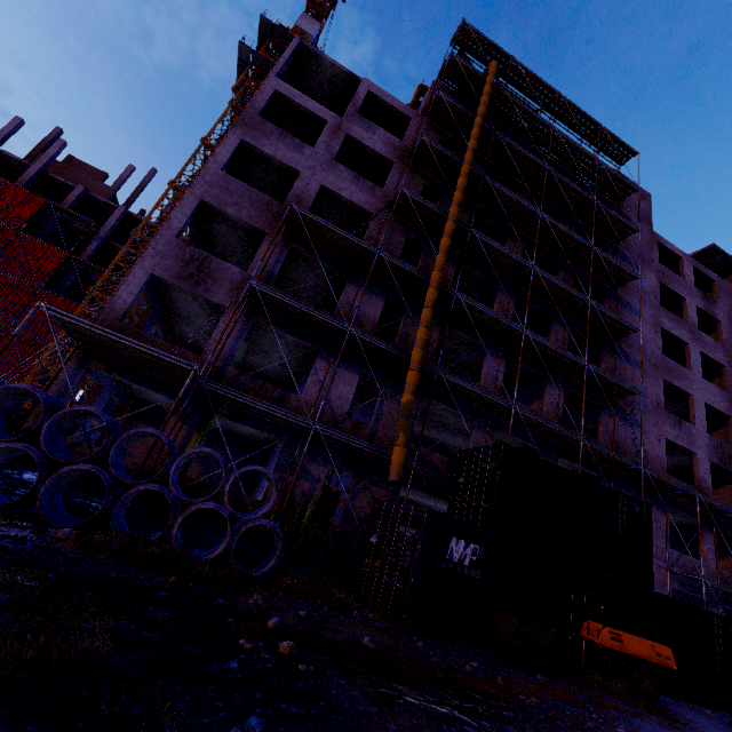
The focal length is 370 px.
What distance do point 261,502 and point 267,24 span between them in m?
41.6

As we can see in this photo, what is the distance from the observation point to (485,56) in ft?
76.3

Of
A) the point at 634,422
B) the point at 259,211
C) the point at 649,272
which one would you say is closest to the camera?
the point at 259,211

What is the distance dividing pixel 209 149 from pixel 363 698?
3447 centimetres

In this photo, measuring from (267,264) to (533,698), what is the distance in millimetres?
15227

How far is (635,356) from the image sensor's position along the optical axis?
23.1 metres

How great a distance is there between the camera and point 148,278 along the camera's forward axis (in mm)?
13594

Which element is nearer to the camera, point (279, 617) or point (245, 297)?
point (279, 617)

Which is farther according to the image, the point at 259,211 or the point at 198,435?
the point at 259,211

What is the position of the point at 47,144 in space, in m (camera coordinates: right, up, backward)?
(-35.47, 24.64, -40.75)

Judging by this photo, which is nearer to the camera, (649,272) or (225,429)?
(225,429)

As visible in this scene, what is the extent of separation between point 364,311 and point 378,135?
10864mm

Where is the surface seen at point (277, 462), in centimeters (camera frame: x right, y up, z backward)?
(-324, -354, -1339)

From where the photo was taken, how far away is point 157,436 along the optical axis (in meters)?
8.72

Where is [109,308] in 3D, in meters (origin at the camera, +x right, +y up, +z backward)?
(-8.97, 2.02, -12.78)

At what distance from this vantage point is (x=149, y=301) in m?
16.1

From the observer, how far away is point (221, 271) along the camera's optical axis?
14656 mm

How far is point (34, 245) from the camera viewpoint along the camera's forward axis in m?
32.1

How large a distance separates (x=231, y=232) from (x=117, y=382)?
851 cm

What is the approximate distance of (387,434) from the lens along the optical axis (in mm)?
15312

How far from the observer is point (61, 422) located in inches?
310

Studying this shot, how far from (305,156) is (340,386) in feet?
38.0

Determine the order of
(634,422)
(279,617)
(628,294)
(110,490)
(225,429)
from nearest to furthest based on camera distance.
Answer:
(279,617)
(110,490)
(225,429)
(634,422)
(628,294)
